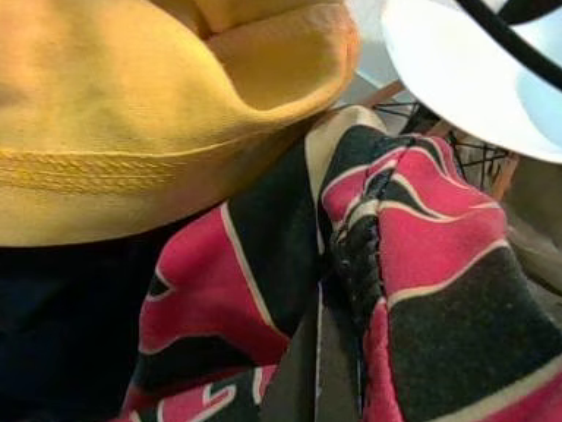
Q: The surface at (19, 72) — depth (millimeters)? No need to be exact. Leave out the unit.
A: 117
Q: I'd like to know the distance between the surface at (283, 123) and the surface at (135, 227). (Unit: millimeters) No need to be exact. Leave out the unit.
A: 39
Q: The surface at (346, 397) — depth (millimeters)? No need to be exact. Leave out the unit.
A: 73
Q: Figure out whether the surface at (271, 153) or the surface at (441, 180) is nearer the camera.
A: surface at (441, 180)
Q: What's the range from the camera to the surface at (448, 274) (millimeters)? No need to be exact. Leave out the unit.
A: 68
Q: Does the surface at (283, 123) fall at a range of less than 200 mm from the camera? Answer yes or no.
A: yes
Q: Let me know the depth of the surface at (135, 227). (Unit: millimeters) No need to be exact. Leave out the unit.
A: 129
